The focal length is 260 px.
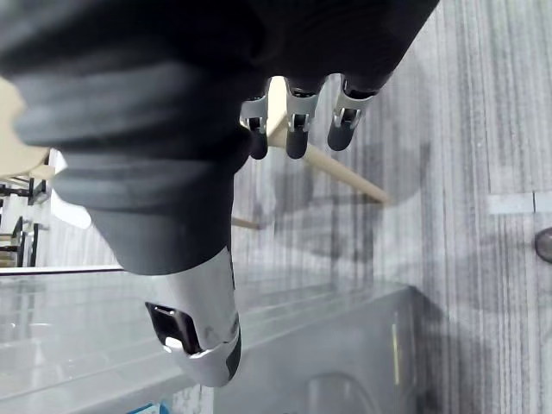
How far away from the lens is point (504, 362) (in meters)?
0.439

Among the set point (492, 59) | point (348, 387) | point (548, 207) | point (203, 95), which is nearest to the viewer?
point (203, 95)

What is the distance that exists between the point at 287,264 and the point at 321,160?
426 mm

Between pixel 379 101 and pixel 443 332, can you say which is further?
pixel 379 101

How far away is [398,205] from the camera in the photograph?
581 mm

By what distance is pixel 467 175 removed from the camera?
0.504 metres

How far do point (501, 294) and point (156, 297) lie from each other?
600 millimetres

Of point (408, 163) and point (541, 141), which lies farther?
point (408, 163)

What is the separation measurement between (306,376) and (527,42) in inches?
26.87

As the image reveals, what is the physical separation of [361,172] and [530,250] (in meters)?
0.345

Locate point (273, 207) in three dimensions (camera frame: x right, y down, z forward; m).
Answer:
(0.014, -0.032, 0.815)

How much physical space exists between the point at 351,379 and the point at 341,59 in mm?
338

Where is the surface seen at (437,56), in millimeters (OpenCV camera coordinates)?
(365, -351, 559)

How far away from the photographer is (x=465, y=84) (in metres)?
0.521

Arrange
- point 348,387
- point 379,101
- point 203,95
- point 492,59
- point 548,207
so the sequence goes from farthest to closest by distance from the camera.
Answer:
point 379,101
point 492,59
point 548,207
point 348,387
point 203,95

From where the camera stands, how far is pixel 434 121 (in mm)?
552

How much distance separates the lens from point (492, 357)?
1.478 ft

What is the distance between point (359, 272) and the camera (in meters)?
0.622

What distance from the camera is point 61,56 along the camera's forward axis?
0.036 m

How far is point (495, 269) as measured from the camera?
1.519ft

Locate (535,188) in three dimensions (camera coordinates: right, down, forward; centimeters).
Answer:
(45.8, -5.1, 44.0)

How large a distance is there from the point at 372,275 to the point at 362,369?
0.306 m
